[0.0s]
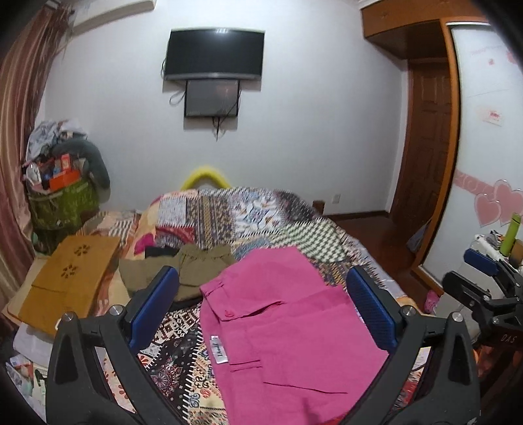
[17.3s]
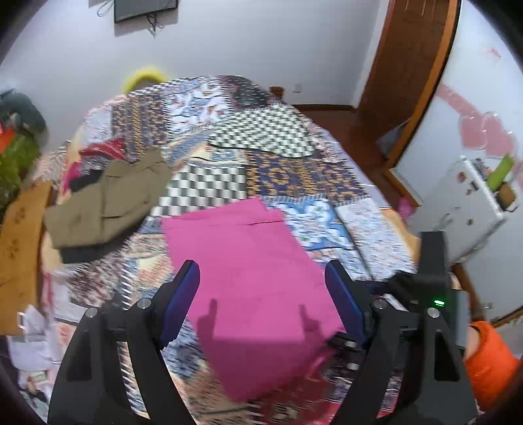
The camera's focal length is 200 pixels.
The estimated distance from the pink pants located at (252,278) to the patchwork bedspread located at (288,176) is 0.26 meters.
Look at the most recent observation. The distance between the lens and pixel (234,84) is 0.57 meters.
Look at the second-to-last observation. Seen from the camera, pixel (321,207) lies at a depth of 1.17 meters.
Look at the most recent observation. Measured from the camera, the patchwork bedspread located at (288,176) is 0.42 meters away.
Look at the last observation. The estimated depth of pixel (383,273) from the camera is 0.31 meters.
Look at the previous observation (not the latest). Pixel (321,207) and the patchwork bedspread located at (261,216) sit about 0.51 meters from each other.
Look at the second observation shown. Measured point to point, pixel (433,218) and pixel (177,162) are 1.14 meters apart.
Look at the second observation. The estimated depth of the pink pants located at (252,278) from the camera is 0.22 meters.
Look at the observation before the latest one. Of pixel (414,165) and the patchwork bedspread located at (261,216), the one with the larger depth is pixel (414,165).
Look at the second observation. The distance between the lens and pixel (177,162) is 0.38 meters.
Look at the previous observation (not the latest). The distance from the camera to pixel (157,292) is 0.08 meters.
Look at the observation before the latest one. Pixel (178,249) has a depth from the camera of 0.62 meters.
